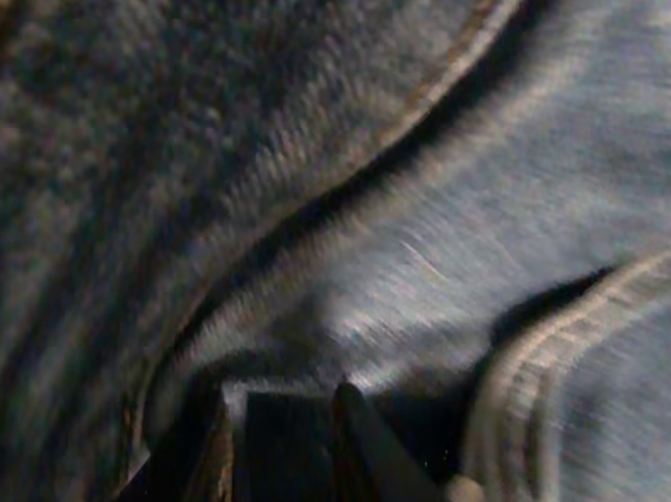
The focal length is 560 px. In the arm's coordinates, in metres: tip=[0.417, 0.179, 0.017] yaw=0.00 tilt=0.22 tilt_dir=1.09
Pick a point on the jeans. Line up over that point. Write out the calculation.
Jeans: at (280, 134)
Going straight down, the gripper lands at: (272, 358)
Error right in the picture: about 0.002 m
Error up in the picture: about 0.045 m
Picture right, in the arm's axes = (cos(yaw), sin(yaw)) = (cos(0.00), sin(0.00)) = (1.000, 0.000)
Picture up, in the arm's axes = (-sin(yaw), cos(yaw)) = (0.000, 1.000)
Move = error right * picture right + error up * picture up = 0.002 * (1.000, 0.000) + 0.045 * (0.000, 1.000) = (0.002, 0.045) m
New position = tip + move = (0.417, 0.179) + (0.002, 0.045) = (0.419, 0.224) m
Length of the move = sqrt(0.002^2 + 0.045^2) = 0.045 m
Lined up before moving (within 0.02 m)? 0.045 >= 0.02, so no
